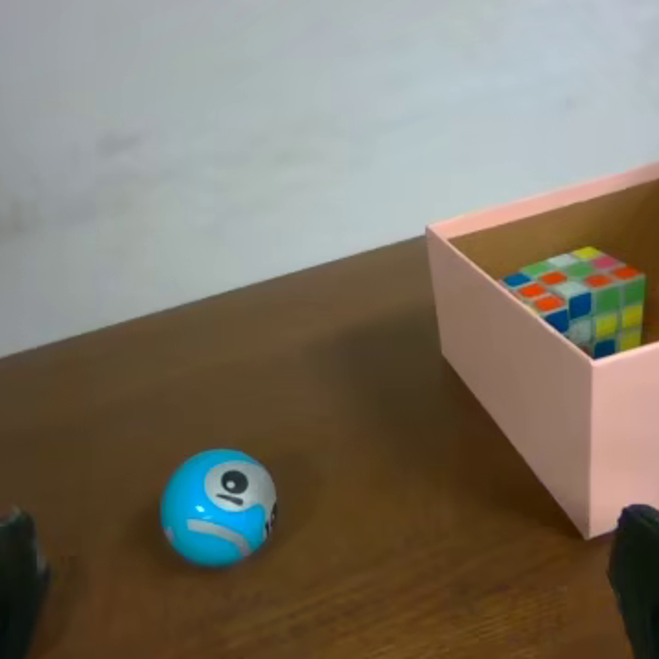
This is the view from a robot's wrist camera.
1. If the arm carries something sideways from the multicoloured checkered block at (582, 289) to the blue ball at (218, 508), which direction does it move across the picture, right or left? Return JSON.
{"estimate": "left"}
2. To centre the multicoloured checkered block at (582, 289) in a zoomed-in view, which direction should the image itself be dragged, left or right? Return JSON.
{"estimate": "left"}
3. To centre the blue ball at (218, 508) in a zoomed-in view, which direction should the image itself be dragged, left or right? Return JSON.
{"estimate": "right"}
